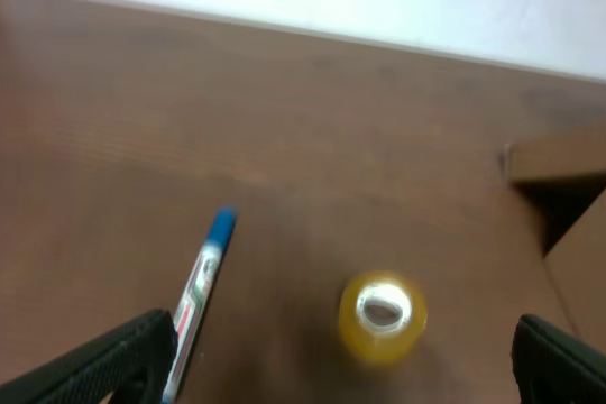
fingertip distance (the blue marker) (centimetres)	16
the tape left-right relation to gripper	right
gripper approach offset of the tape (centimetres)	13
